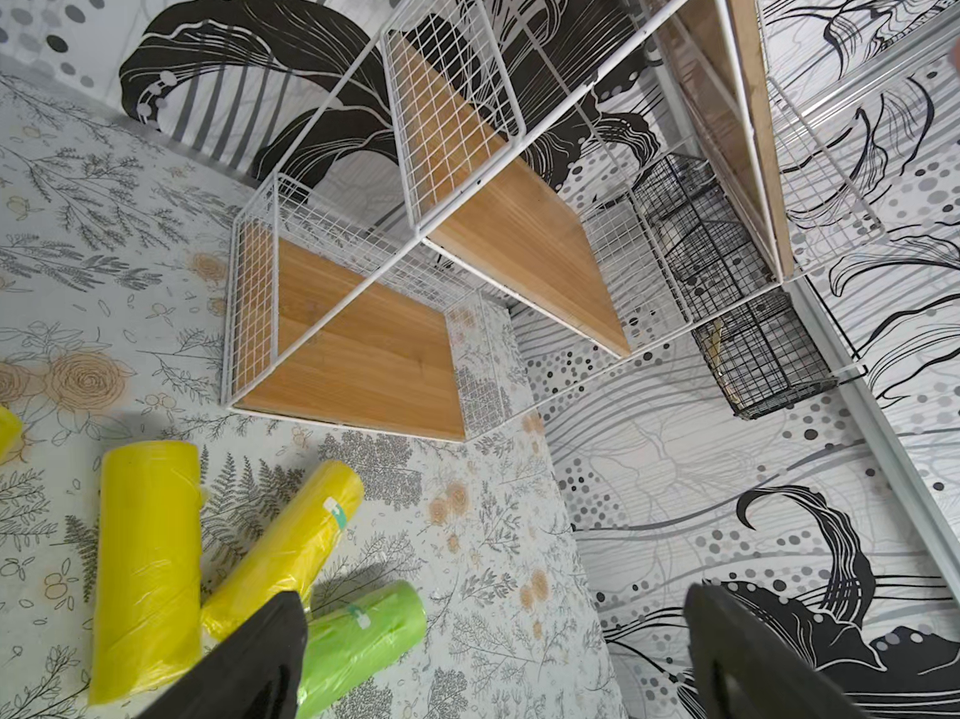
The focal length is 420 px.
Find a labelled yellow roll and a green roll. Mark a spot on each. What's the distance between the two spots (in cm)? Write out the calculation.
Labelled yellow roll: pixel (285, 560), depth ≈ 30.0 cm
Green roll: pixel (360, 638), depth ≈ 32.1 cm
Offset across the image ≈ 8.0 cm
Depth offset = 32.1 − 30.0 = 2.1 cm
Total distance = √(offset across the image² + depth offset²) = √(8.0² + 2.1²) = 8.3 cm
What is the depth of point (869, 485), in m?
0.556
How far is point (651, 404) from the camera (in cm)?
74.1
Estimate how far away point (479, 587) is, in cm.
50.2
